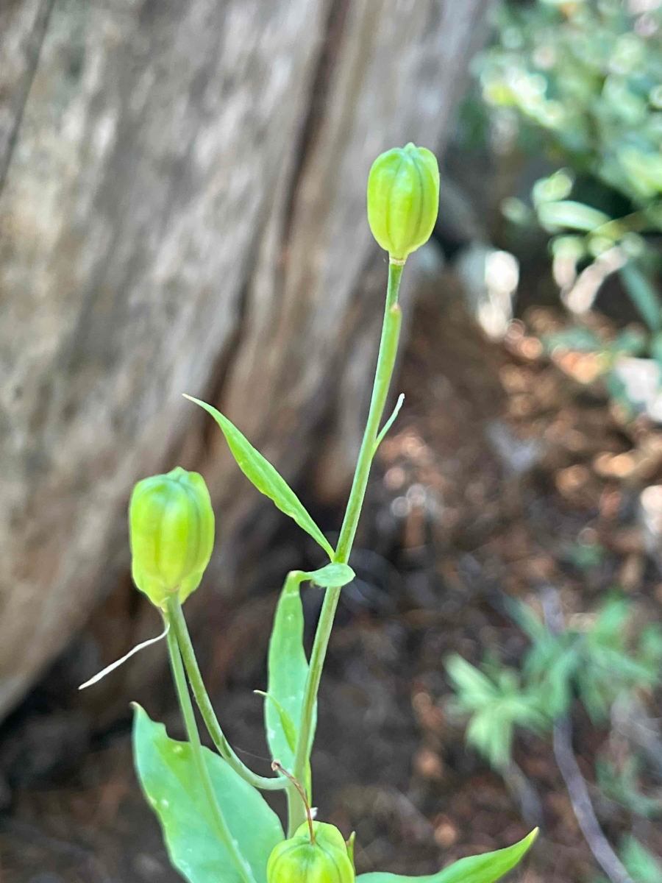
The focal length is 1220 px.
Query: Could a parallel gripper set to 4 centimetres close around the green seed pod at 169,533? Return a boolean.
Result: True
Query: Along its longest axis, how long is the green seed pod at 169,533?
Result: Approximately 2.6 centimetres.
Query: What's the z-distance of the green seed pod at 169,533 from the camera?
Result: Approximately 22.6 centimetres.
